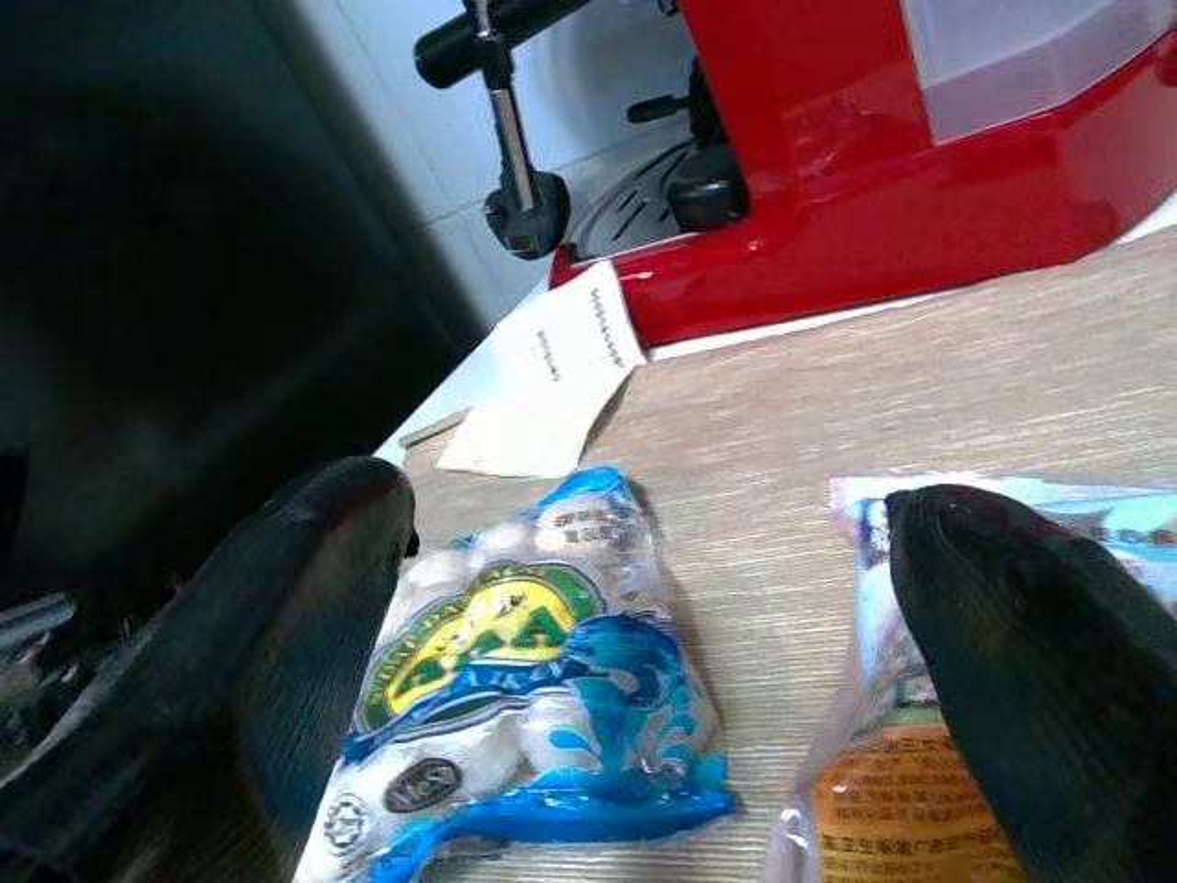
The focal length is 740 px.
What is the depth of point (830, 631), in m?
0.169
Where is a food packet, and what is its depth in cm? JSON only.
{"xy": [534, 709], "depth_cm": 16.3}
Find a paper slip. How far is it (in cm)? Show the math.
Pixel: (565, 348)
Opposite edges: (486, 471), (616, 277)
Span in the image = sqrt((616 - 486)**2 + (471 - 277)**2) = 234 px
True span ~ 10.4 cm
Depth = focal length * true span / span in the image = 740 * 10.4 / 234 = 32.9 cm
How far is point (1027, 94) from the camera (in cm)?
22.8
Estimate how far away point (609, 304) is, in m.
0.333
